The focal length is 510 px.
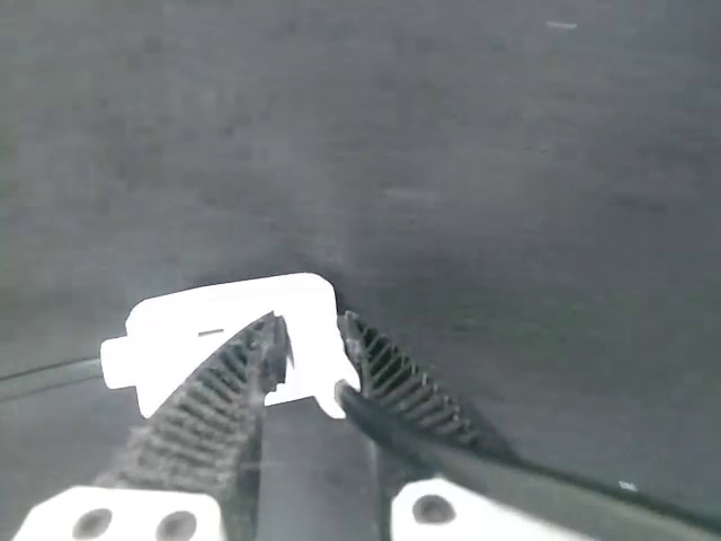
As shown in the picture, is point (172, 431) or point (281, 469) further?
point (281, 469)

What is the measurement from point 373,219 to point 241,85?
0.174 ft

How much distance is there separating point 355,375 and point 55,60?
0.119 meters

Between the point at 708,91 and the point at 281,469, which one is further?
the point at 281,469

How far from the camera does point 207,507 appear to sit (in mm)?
75

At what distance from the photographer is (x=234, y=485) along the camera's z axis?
83 mm

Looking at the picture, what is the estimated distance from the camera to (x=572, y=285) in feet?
0.511

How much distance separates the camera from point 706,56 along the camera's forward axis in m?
0.142

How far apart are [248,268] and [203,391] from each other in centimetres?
5.9

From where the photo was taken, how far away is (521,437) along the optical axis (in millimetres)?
168

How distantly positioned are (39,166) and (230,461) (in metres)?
0.112

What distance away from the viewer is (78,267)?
15.6 cm

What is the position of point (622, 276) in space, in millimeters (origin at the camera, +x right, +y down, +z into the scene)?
(81, 4, 155)

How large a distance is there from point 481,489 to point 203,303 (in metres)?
0.097

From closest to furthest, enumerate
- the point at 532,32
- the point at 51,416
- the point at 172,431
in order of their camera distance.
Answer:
the point at 172,431, the point at 532,32, the point at 51,416

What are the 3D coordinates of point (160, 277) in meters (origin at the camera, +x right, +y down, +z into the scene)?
(-0.059, 0.004, 0.156)

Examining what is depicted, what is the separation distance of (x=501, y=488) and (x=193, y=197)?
115 mm

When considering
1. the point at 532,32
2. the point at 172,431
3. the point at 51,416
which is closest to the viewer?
the point at 172,431

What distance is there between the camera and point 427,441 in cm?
8.6

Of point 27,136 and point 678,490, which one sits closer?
point 27,136

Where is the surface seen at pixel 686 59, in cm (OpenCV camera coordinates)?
(9.2, -5.7, 14.2)

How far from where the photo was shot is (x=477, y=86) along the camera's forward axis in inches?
5.65

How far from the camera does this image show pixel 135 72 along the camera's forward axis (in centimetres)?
14.3
